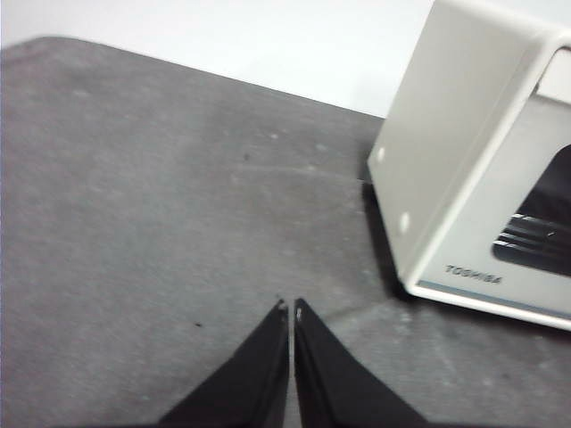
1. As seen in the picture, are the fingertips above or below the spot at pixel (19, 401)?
above
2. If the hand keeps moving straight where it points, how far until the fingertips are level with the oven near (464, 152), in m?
0.138 meters
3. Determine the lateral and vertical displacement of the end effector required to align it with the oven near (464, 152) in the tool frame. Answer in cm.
10.3 centimeters right; 2.0 centimeters up
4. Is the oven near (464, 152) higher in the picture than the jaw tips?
yes
